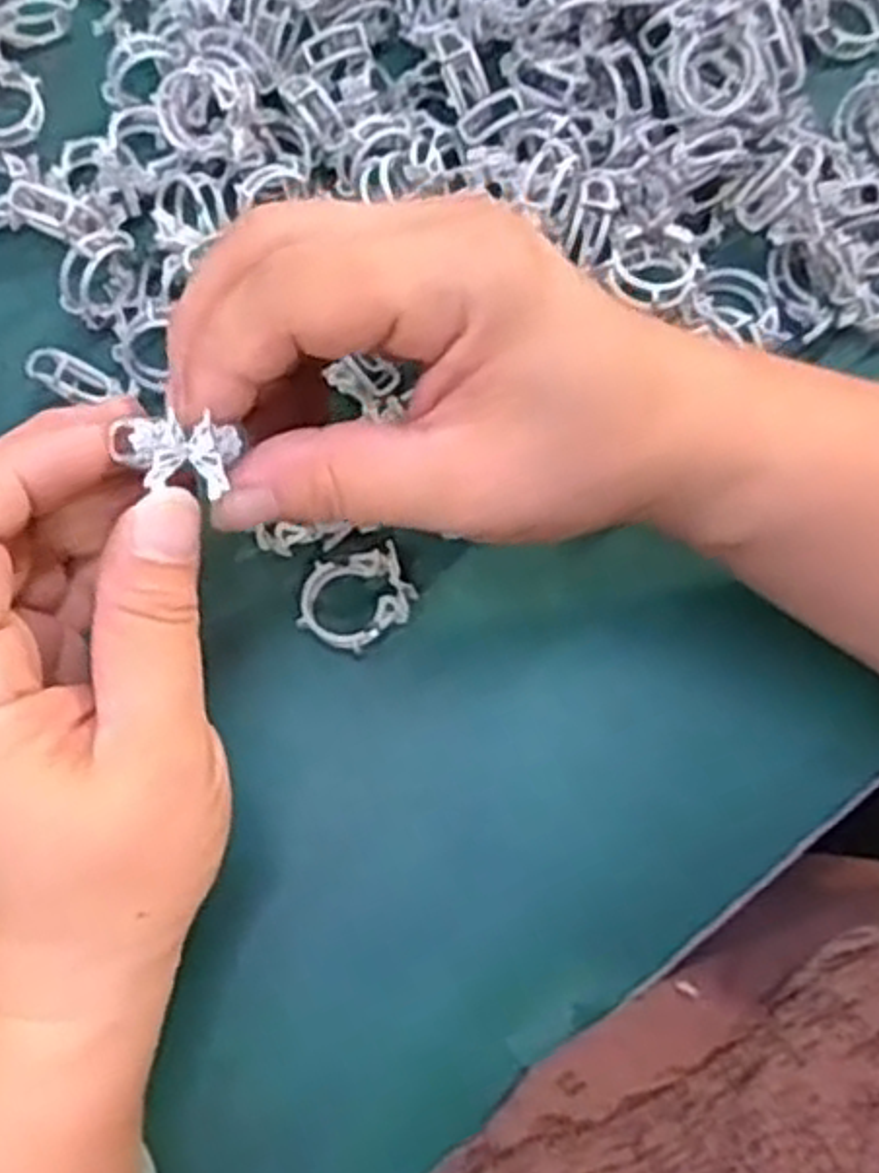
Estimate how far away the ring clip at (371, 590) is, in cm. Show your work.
Edges: (297, 596), (419, 595)
True span ≈ 3.4 cm
Apparent span = √((419 − 297)² + (596 − 595)²) = 122 px
Focal length ≈ 1150 px
Depth = focal length × true span / apparent span = 1150 × 3.4 / 122 = 32.0 cm
